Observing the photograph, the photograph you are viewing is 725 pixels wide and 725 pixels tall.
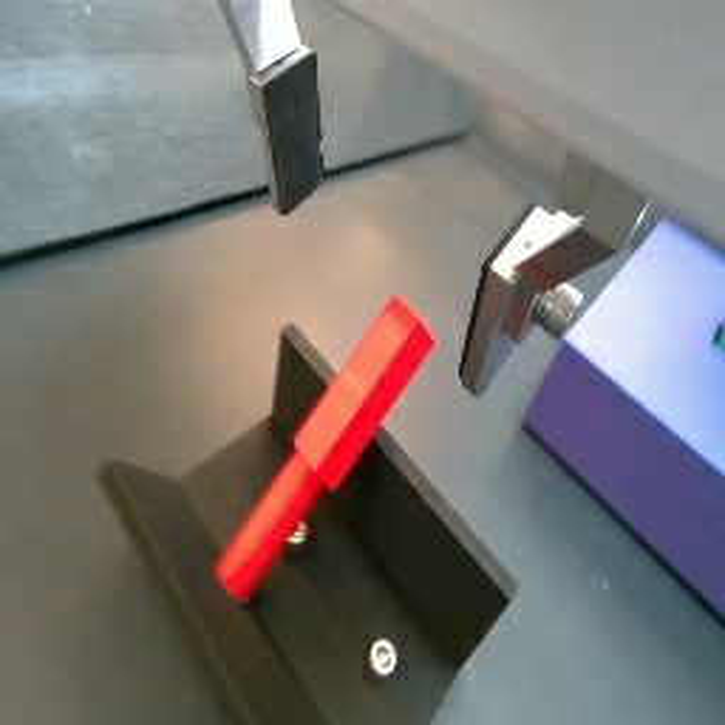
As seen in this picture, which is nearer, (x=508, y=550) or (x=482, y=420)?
(x=508, y=550)

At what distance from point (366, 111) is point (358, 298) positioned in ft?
0.64

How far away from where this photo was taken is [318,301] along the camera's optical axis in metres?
0.29

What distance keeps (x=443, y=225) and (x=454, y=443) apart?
19.7 cm

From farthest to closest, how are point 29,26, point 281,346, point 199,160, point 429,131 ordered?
point 429,131
point 199,160
point 29,26
point 281,346

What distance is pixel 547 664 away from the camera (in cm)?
18.8

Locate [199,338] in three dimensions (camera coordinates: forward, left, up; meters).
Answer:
(0.248, 0.087, 0.010)

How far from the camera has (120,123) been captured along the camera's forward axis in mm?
279

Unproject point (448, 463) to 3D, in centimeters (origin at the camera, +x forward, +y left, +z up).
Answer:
(23.9, -5.1, -4.1)

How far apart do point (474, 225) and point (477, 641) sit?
313 mm

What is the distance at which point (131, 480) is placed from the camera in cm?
15.3

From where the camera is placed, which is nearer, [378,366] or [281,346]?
[378,366]

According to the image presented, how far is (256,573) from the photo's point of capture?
0.16m

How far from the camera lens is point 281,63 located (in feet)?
0.49

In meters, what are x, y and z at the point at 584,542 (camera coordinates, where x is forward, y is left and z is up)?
(0.230, -0.121, -0.071)

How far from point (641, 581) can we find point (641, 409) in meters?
0.07

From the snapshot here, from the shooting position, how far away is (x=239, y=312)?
0.27 meters

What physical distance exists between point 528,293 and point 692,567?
7.72 inches

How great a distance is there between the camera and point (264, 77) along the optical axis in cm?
14.8

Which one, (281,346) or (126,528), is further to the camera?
(281,346)

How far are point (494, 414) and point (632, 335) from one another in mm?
85

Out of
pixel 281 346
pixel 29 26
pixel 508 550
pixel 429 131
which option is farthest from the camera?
pixel 429 131

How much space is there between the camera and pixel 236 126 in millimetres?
334
